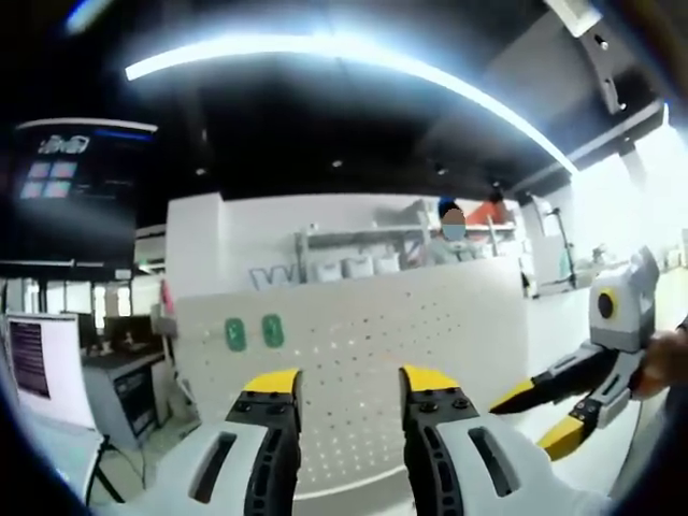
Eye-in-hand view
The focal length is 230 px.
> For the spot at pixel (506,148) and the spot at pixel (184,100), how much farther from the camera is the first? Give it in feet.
4.3 feet
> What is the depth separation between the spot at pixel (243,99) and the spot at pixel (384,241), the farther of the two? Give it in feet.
4.6 feet
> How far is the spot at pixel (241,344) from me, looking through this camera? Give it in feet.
0.9 feet
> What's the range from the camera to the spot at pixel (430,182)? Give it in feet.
10.2 feet
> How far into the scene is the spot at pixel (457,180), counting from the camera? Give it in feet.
10.4 feet
